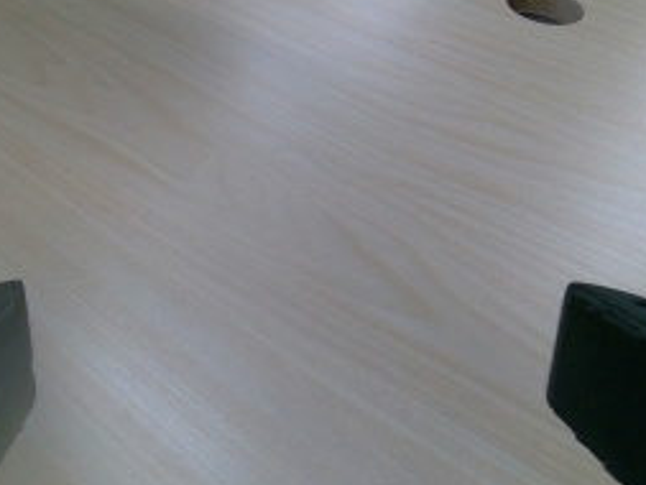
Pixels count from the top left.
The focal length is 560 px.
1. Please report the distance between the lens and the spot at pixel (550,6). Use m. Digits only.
0.409
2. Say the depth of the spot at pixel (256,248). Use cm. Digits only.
23.6
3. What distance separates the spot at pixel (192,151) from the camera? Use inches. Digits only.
10.7
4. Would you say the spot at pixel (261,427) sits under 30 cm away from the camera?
yes
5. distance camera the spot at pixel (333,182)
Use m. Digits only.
0.268
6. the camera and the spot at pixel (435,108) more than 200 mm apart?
yes
